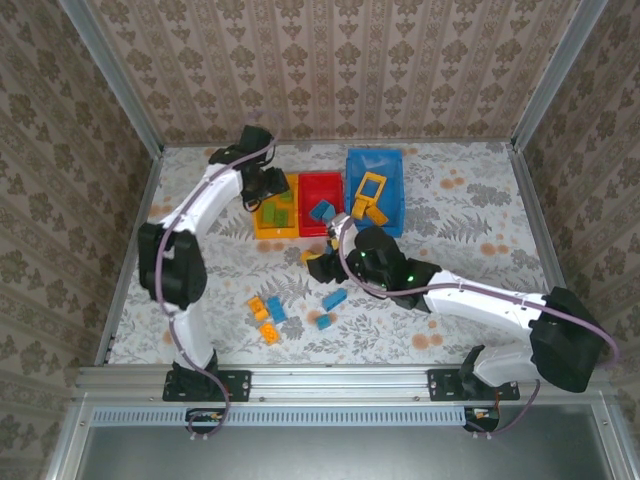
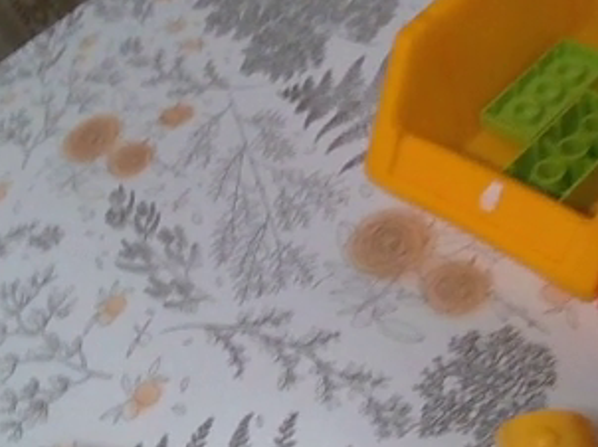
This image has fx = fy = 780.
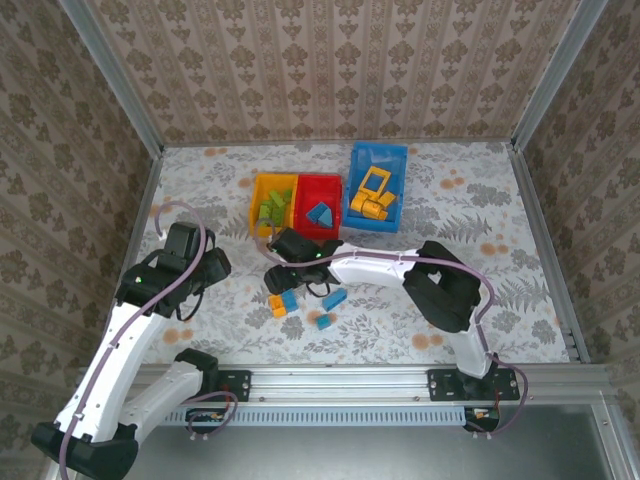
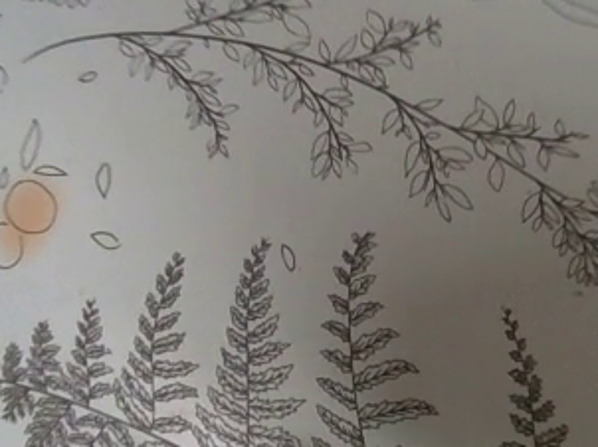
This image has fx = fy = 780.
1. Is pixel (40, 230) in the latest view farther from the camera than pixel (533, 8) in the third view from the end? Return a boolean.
False
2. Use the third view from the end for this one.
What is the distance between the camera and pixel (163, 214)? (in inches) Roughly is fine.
16 inches
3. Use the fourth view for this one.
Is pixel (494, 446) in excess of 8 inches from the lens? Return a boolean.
False
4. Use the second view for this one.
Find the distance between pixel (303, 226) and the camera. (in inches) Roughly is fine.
15 inches
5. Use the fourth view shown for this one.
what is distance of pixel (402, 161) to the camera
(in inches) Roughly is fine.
6 inches
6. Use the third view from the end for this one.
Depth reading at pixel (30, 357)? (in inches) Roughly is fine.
15 inches
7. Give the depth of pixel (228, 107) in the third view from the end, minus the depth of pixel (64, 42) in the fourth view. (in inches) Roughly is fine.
12 inches
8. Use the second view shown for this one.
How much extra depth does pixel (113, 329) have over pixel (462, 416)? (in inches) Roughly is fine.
3 inches
